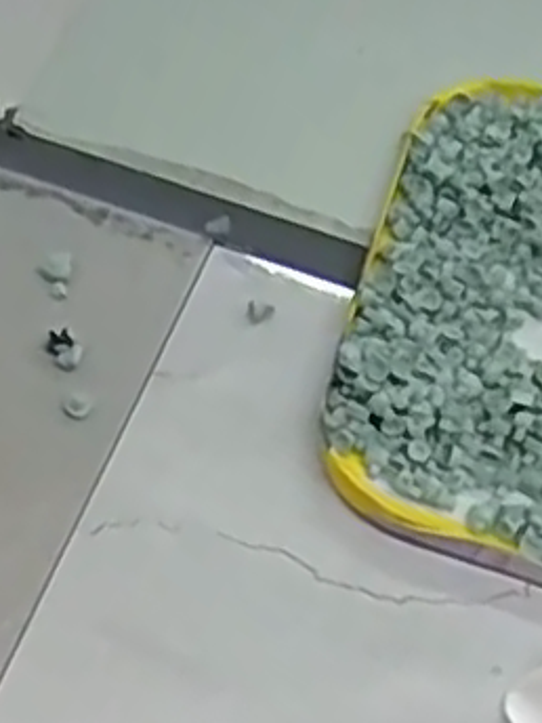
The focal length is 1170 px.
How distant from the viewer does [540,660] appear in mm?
366

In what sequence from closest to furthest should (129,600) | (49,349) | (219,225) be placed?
1. (129,600)
2. (49,349)
3. (219,225)

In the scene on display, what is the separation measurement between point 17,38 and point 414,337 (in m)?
0.20

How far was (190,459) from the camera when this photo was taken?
0.40m

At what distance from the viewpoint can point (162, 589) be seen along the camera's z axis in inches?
14.55

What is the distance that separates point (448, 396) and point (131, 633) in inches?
5.17

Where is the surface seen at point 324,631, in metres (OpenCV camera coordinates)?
(0.017, 0.085, 0.367)

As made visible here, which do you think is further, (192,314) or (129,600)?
(192,314)

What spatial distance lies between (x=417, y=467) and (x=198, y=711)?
107 mm

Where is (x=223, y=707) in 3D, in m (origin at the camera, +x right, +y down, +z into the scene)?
(-0.014, 0.105, 0.351)

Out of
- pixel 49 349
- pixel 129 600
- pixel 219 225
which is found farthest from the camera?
pixel 219 225

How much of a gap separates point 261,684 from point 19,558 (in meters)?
0.09

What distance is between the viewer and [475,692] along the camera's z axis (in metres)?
0.36

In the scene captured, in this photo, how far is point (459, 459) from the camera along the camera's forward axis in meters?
0.39

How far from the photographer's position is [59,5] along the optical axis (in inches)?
19.21

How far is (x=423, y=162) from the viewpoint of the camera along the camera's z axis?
0.45 metres

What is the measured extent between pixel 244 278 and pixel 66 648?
0.15 metres

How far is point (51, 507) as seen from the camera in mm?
377

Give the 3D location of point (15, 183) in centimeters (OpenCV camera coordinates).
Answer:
(-9.9, -6.9, 45.0)

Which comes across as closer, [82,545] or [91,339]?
[82,545]

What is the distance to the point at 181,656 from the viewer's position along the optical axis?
35.8 cm

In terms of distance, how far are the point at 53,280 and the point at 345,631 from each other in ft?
0.54
